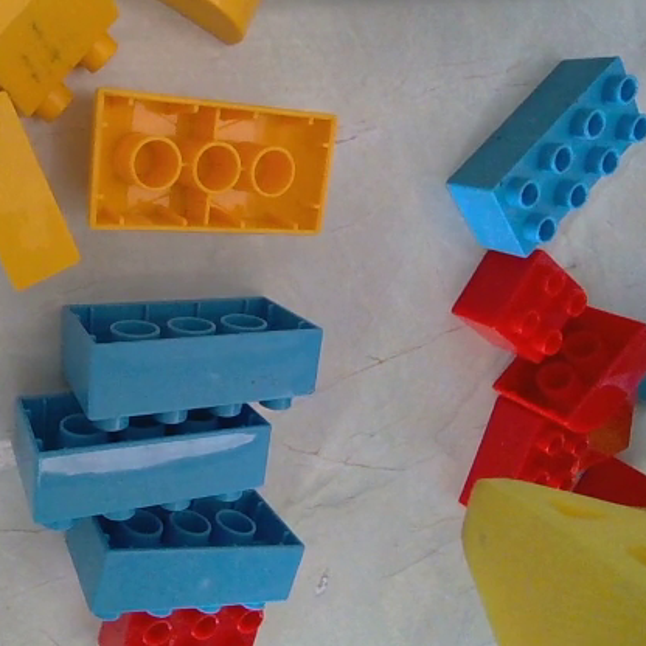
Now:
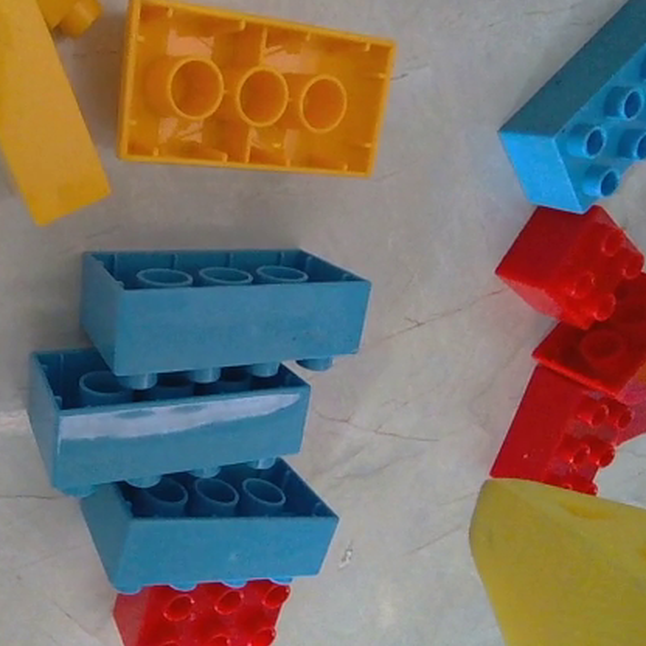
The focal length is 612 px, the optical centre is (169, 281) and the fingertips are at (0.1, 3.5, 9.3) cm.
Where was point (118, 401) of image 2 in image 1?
[94, 442]
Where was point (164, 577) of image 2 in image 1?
[141, 604]
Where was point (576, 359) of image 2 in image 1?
[534, 390]
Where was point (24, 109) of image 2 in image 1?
[1, 193]
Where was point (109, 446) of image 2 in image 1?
[86, 483]
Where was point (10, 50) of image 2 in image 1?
out of view
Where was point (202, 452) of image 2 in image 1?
[173, 487]
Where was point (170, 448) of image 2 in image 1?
[142, 483]
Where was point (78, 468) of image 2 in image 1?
[57, 504]
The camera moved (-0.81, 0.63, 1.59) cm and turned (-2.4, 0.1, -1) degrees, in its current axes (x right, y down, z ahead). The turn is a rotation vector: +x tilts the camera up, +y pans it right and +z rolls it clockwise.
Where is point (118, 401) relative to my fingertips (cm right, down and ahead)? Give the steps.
Match in image 1: (94, 442)
Lens distortion: small
Corrected for the turn = (94, 442) rotated by (2.4, -0.1, 1) degrees = (91, 414)
Disparity in x = 91 - 118 = -27 px
Pixels from centre = 91 - 169 = -78 px
Depth = (focal length * move right - pixels from centre * move ahead) / disparity = (612 * (-0.81) - (-78) * 1.59) / (-27) = (-495.72 - (-124.02)) / (-27) = -371.7 / (-27) = 13.8 cm
Right of the camera = (x - centre x) * depth / focal length = (118 - 169) * 13.8 / 612 = -1.2 cm
Down from the camera = (y - centre y) * depth / focal length = (401 - 281) * 13.8 / 612 = 2.7 cm
From the fingertips = (right, down, depth) - fingertips = (-1.2, 2.7, 13.8) - (0.1, 3.5, 9.3) = (-1.3, -0.8, 4.5) cm
Between the fingers? no
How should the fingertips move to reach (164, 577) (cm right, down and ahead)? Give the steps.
Match in image 1: (141, 604)
Lens distortion: small
Corrected for the turn = (141, 604) rotated by (2.4, -0.1, 1) degrees = (135, 571)
Disparity in x = 135 - 164 = -29 px
Pixels from centre = 135 - 169 = -34 px
Depth = (focal length * move right - pixels from centre * move ahead) / disparity = (612 * (-0.81) - (-34) * 1.59) / (-29) = (-495.72 - (-54.06)) / (-29) = -441.66 / (-29) = 15.2 cm
Right of the camera = (x - centre x) * depth / focal length = (164 - 169) * 15.2 / 612 = -0.1 cm
Down from the camera = (y - centre y) * depth / focal length = (577 - 281) * 15.2 / 612 = 7.4 cm
From the fingertips = (right, down, depth) - fingertips = (-0.1, 7.4, 15.2) - (0.1, 3.5, 9.3) = (-0.2, 3.9, 5.9) cm
Between the fingers? no
